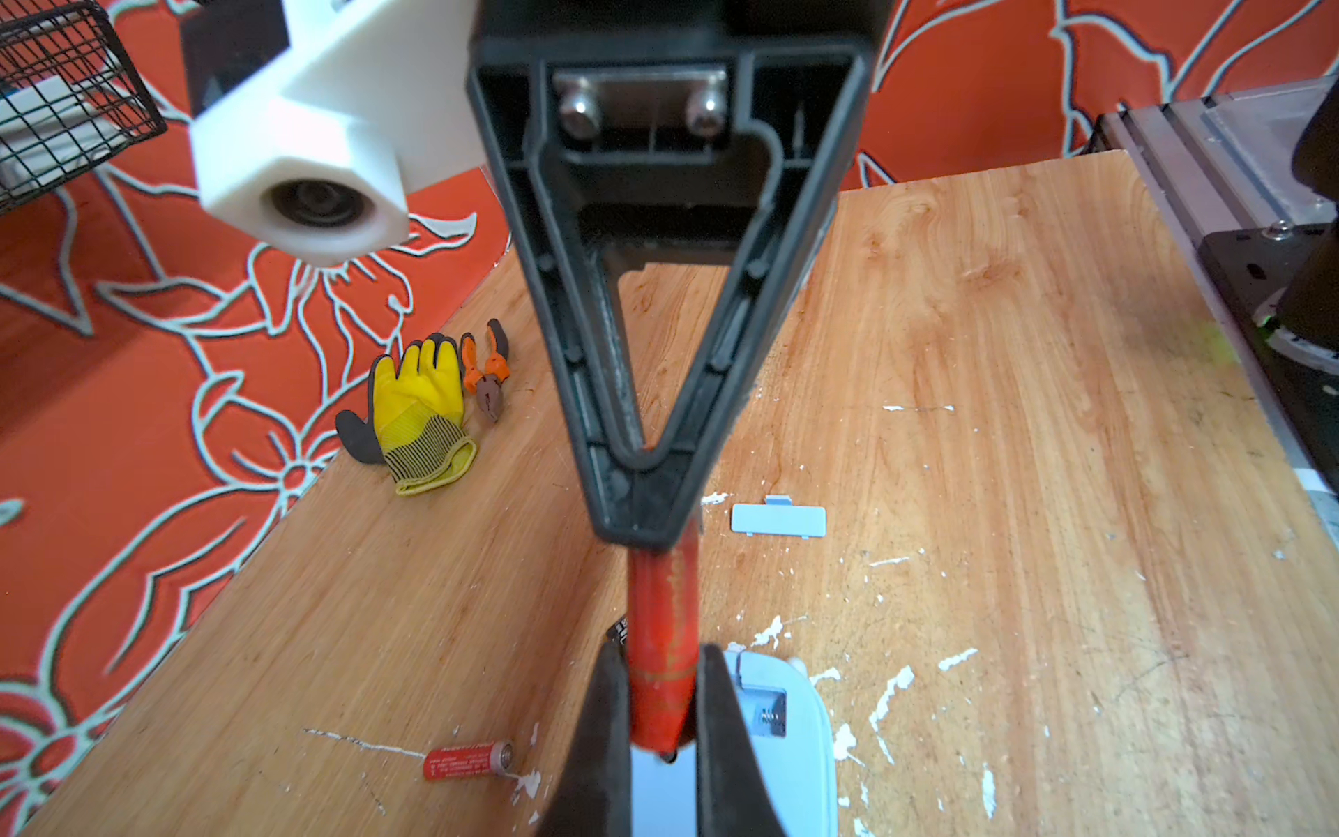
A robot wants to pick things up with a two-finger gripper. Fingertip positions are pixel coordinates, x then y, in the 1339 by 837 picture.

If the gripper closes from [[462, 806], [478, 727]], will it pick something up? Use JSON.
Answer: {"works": true}

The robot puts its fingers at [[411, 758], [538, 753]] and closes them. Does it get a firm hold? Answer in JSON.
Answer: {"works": true}

